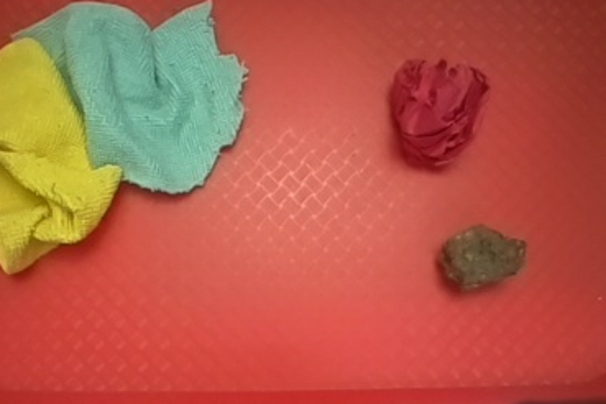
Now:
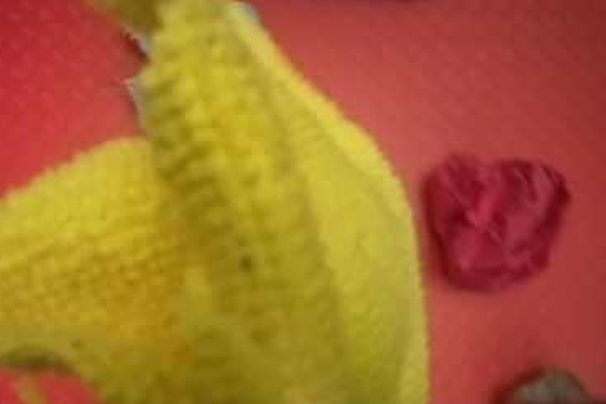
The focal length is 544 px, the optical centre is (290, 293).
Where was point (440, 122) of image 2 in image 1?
[405, 49]
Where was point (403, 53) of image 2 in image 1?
[379, 1]
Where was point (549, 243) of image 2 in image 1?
[473, 119]
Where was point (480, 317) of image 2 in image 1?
[430, 192]
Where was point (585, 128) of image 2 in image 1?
[516, 61]
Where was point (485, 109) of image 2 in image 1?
[439, 42]
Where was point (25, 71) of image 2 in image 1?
out of view
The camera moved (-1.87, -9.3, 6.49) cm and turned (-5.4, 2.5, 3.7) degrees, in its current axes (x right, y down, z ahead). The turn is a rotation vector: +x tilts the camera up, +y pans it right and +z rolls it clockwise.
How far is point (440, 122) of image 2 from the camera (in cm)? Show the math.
In image 1: (405, 49)
Lens distortion: small
Corrected for the turn = (405, 49) rotated by (5.4, -2.5, -3.7) degrees = (367, -20)
Disparity in y = -20 - 122 = -142 px
Pixels from centre = -20 - 293 = -313 px
Depth = (focal length × move down - pixels from centre × move ahead) / disparity = (544 × (-9.3) - (-313) × 6.49) / (-142) = (-5059.2 - (-2031.37)) / (-142) = -3027.83 / (-142) = 21.3 cm
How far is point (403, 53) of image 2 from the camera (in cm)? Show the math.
In image 1: (379, 1)
Lens distortion: too large to triangulate
Depth ≈ 20.6 cm
